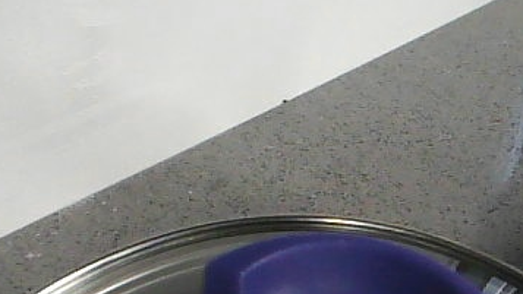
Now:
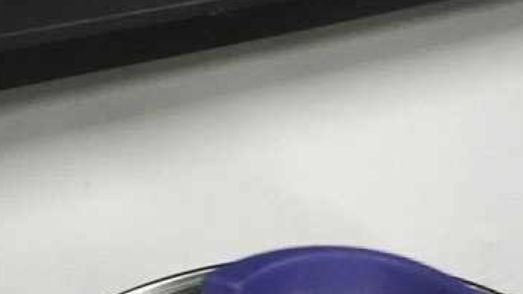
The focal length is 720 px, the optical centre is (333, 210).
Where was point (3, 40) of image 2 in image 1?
out of view
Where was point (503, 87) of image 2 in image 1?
out of view
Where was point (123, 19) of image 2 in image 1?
out of view
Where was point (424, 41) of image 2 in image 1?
out of view
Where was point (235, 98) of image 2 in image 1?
out of view
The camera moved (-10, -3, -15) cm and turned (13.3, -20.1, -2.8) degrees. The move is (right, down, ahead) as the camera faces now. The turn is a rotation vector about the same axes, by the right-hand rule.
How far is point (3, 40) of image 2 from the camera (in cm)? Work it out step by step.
In image 1: out of view, so can't triangulate
Depth: about 26.7 cm
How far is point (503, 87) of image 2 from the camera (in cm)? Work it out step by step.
In image 1: out of view, so can't triangulate
Depth: about 48.1 cm
